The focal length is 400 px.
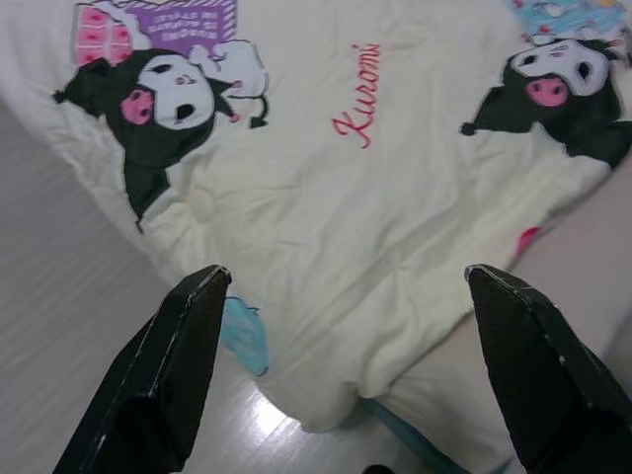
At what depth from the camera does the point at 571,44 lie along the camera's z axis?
0.469 m

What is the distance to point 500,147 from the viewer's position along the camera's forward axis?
415mm

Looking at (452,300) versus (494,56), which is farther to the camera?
(494,56)

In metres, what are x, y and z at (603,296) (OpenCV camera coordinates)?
(0.283, 0.059, 0.398)

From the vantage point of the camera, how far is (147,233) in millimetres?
448

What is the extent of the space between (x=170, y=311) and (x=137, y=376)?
0.61 inches

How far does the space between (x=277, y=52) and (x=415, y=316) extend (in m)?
0.325

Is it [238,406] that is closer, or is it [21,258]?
[238,406]

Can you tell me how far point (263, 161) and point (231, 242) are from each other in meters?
0.088

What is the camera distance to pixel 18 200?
90.5cm

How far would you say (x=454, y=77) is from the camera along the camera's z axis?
1.486ft

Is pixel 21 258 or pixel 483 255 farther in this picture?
pixel 21 258

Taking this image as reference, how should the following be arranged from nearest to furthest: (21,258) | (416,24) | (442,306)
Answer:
(442,306) < (416,24) < (21,258)

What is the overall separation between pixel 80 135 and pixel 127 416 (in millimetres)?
483

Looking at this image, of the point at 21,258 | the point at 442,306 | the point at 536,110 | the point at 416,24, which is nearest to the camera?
the point at 442,306

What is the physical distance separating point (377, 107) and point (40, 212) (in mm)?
826

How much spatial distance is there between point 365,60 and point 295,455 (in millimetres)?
630

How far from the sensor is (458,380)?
1.201 ft

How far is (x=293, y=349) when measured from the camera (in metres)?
0.383

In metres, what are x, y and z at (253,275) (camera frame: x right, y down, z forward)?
(-0.064, 0.037, 0.394)

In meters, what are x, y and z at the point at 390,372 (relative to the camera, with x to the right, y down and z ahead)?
(0.063, 0.120, 0.356)

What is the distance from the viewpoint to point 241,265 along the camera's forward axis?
39.9cm

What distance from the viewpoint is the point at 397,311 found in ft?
1.174
